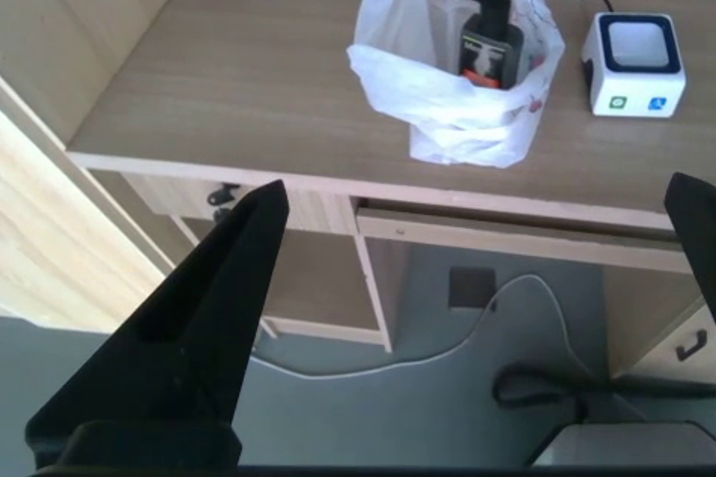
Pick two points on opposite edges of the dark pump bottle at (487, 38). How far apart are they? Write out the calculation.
Physical span ~ 6.3 cm
Opposite edges: (462, 34), (522, 44)
Span in pixels = sqrt((522 - 462)**2 + (44 - 34)**2) = 61 px
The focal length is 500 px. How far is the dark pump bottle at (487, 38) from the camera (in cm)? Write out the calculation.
Distance from the camera = focal length * physical span / span in pixels = 500 * 6.3 / 61 = 51.6 cm
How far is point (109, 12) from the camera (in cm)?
61.1
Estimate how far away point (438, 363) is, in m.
1.15
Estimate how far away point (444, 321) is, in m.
1.20
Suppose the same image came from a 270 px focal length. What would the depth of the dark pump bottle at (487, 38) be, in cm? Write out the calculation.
Distance from the camera = focal length * physical span / span in pixels = 270 * 6.3 / 61 = 27.9 cm
